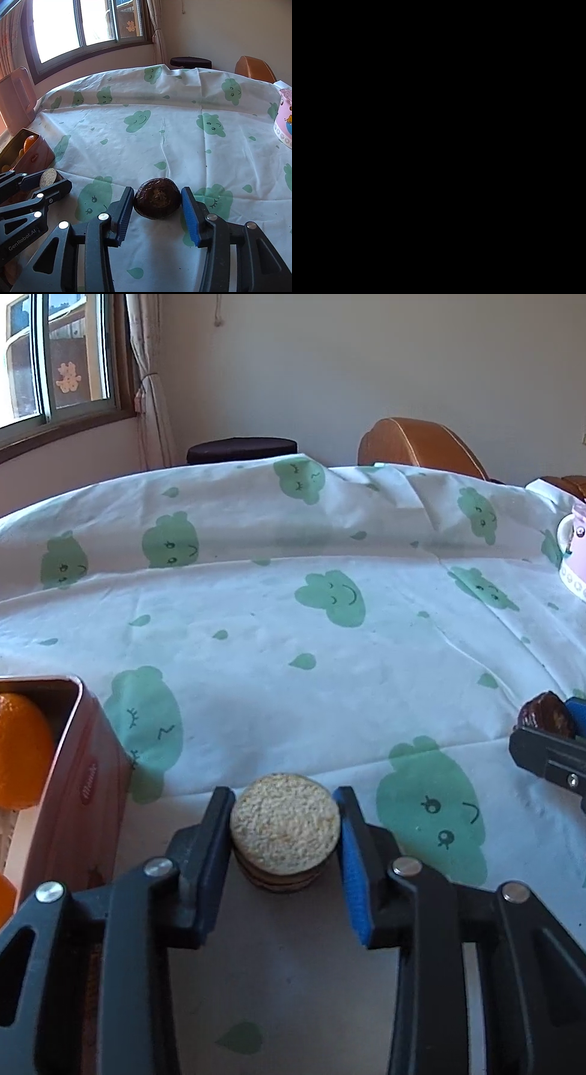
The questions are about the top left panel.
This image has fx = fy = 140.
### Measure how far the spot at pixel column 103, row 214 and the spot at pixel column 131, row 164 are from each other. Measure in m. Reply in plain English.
The spot at pixel column 103, row 214 and the spot at pixel column 131, row 164 sit about 0.09 m from each other.

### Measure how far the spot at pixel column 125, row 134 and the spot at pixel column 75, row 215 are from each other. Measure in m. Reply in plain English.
The spot at pixel column 125, row 134 and the spot at pixel column 75, row 215 sit about 0.14 m from each other.

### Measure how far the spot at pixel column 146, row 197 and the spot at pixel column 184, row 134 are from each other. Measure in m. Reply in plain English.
The spot at pixel column 146, row 197 and the spot at pixel column 184, row 134 sit about 0.12 m from each other.

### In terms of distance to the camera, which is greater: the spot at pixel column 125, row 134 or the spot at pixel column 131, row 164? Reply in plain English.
From the camera's viewpoint, the farther of the spot at pixel column 125, row 134 and the spot at pixel column 131, row 164 is the spot at pixel column 125, row 134.

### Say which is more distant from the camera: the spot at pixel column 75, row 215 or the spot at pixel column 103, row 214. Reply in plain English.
As for the spot at pixel column 75, row 215 and the spot at pixel column 103, row 214, the farther away is the spot at pixel column 75, row 215.

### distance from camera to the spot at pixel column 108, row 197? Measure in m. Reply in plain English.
Relative to the camera, the spot at pixel column 108, row 197 sits at a depth of 0.14 m.

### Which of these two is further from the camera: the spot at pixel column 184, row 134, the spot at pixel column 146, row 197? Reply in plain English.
Of the spot at pixel column 184, row 134 and the spot at pixel column 146, row 197, the more remote from the camera is the spot at pixel column 184, row 134.

